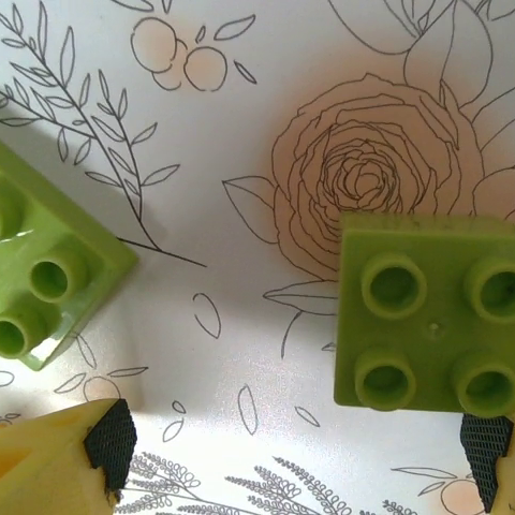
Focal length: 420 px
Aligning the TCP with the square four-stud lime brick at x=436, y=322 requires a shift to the right.
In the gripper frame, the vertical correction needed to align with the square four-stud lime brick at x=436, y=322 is 0.034m up.
